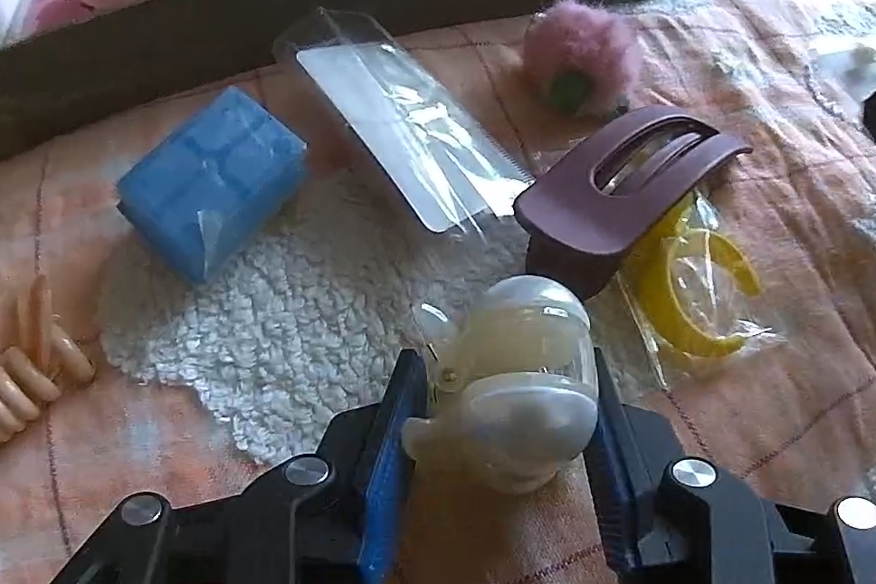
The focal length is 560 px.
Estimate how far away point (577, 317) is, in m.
0.101
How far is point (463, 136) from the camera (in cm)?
15.6
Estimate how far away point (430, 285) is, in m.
0.138
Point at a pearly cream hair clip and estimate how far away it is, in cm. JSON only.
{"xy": [509, 381], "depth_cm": 9.0}
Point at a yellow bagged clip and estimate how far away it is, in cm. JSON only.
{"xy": [696, 291], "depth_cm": 14.1}
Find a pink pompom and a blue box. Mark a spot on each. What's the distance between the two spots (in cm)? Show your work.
Pink pompom: pixel (578, 55), depth ≈ 16.3 cm
Blue box: pixel (213, 182), depth ≈ 11.6 cm
Offset in the image plane ≈ 9.9 cm
Depth offset = 16.3 − 11.6 = 4.7 cm
Distance = √(offset in the image plane² + depth offset²) = √(9.9² + 4.7²) = 11.0 cm
